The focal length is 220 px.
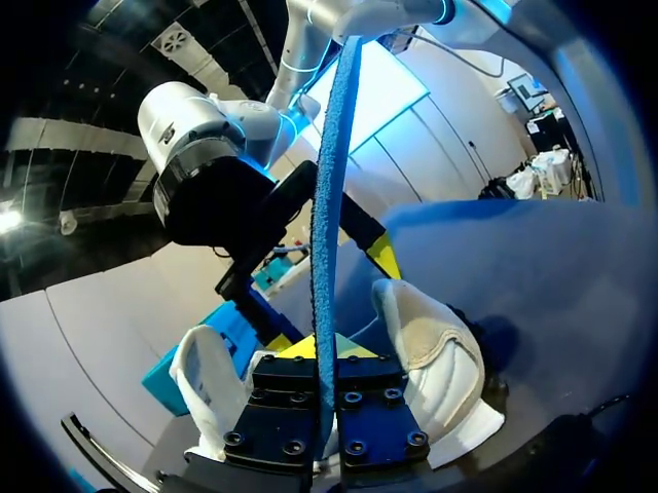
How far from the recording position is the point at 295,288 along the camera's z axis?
0.826m

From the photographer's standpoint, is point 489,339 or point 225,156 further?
point 489,339

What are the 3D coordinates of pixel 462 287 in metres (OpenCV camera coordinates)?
(0.163, 0.043, 0.225)

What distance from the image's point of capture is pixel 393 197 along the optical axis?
79.60 inches

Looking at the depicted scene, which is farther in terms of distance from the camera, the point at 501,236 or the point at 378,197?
the point at 378,197

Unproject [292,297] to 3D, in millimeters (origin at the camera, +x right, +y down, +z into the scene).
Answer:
(-121, 160, 742)

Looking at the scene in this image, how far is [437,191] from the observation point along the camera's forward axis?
6.339 ft

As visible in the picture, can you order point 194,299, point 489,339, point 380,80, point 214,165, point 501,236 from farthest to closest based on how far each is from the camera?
point 194,299, point 380,80, point 501,236, point 489,339, point 214,165

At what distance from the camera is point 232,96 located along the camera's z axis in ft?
11.657

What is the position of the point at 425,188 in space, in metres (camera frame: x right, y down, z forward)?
(0.972, -0.629, 1.943)

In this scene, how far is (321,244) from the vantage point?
6.7 centimetres

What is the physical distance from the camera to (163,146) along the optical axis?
141 mm

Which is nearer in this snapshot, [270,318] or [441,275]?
[270,318]

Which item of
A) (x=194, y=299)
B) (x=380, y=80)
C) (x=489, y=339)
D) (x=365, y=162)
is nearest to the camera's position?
(x=489, y=339)

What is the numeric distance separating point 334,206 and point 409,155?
7.135ft

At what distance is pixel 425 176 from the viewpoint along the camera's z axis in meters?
1.904

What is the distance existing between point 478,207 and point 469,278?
0.698ft

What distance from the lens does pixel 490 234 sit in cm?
25.6

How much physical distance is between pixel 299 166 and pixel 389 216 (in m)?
0.738

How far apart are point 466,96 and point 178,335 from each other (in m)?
3.995

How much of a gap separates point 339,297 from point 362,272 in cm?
8.9

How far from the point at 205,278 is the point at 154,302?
783 millimetres

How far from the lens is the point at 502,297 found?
0.530 feet
